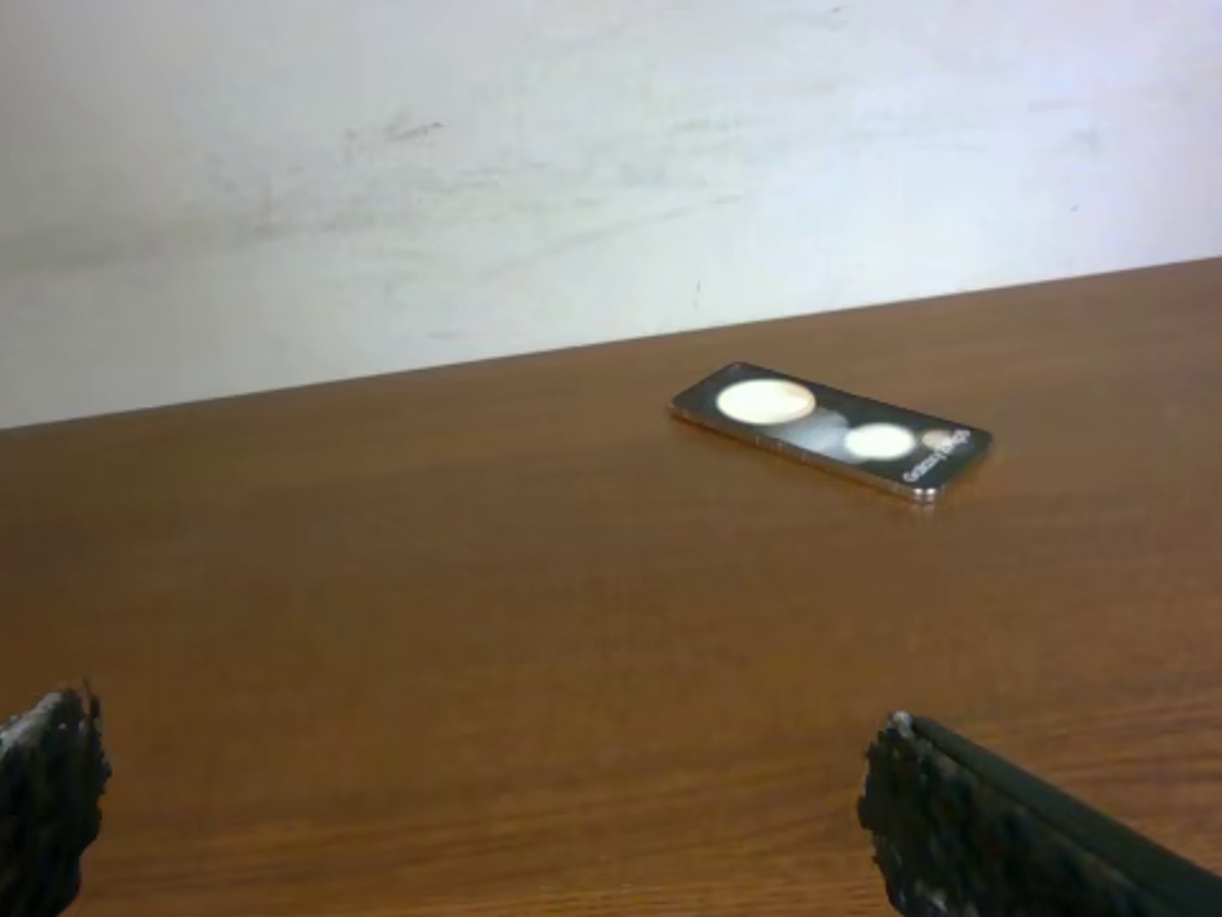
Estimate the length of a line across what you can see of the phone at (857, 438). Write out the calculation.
Real span: about 16.3 cm
Edges: (686, 390), (966, 469)
Apparent span = sqrt((966 - 686)^2 + (469 - 390)^2) = 291 px
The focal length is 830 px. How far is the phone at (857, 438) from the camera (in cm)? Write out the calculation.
Distance = focal length * real span / apparent span = 830 * 16.3 / 291 = 46.5 cm
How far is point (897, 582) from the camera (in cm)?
35.5
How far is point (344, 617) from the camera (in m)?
0.39
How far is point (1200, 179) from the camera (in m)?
0.56
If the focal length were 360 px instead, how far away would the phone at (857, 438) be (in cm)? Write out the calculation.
Distance = focal length * real span / apparent span = 360 * 16.3 / 291 = 20.2 cm
